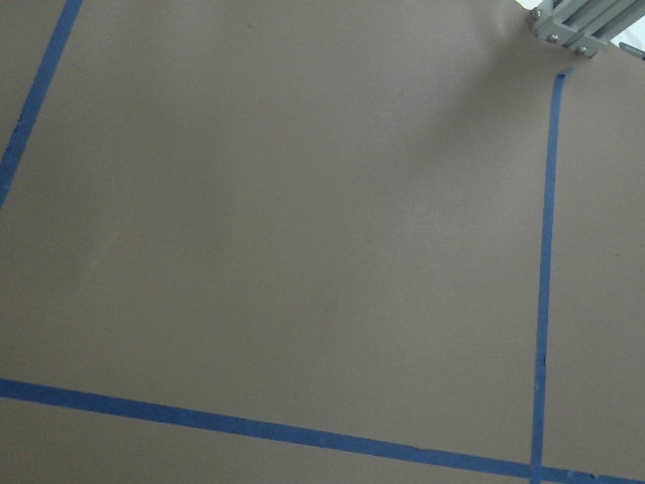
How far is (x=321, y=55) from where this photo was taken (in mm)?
369

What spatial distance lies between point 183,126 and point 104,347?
154 mm

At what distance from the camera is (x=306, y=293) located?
1.065 ft

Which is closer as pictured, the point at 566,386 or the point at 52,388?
the point at 52,388

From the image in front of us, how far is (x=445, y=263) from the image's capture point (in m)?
0.36

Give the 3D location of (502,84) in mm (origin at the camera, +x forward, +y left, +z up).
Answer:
(413, -158, 142)

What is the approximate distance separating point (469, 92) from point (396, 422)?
0.28m

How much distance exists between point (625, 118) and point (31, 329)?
520mm

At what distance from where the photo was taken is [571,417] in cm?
35.8

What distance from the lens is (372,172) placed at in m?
0.36

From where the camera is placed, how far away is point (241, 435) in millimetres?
294

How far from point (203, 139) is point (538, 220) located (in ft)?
0.91

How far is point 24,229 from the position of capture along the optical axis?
0.938ft

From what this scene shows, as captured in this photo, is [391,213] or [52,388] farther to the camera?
[391,213]

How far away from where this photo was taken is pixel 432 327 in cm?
34.4

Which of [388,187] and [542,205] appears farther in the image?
[542,205]

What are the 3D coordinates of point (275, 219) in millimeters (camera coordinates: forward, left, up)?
(330, 33, 18)

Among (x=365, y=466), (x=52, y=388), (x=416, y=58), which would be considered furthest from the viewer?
(x=416, y=58)

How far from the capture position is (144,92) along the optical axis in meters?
0.32

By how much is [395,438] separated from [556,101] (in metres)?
0.33

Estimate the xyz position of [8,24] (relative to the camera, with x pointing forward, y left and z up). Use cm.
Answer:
(30.9, 20.9, 14.7)

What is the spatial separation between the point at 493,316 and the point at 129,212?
27.3 centimetres

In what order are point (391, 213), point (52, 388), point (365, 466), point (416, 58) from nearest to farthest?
1. point (52, 388)
2. point (365, 466)
3. point (391, 213)
4. point (416, 58)
